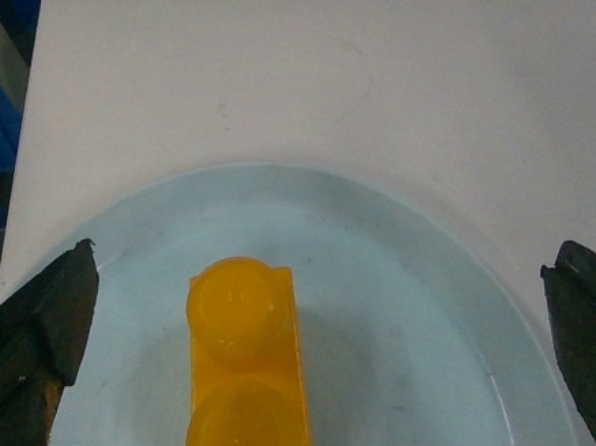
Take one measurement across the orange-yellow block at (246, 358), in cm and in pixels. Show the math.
Actual size ≈ 2.9 cm
Edge pixels: (191, 358), (301, 358)
Size in the image = 301 - 191 = 110 px
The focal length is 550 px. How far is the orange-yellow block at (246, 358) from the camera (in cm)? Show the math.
Distance = focal length * actual size / size in the image = 550 * 2.9 / 110 = 14.5 cm
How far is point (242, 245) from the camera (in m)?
0.210
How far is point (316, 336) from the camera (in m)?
0.189
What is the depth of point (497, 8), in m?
0.291
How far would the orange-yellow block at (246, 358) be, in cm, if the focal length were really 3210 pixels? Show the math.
Distance = focal length * actual size / size in the image = 3210 * 2.9 / 110 = 84.6 cm
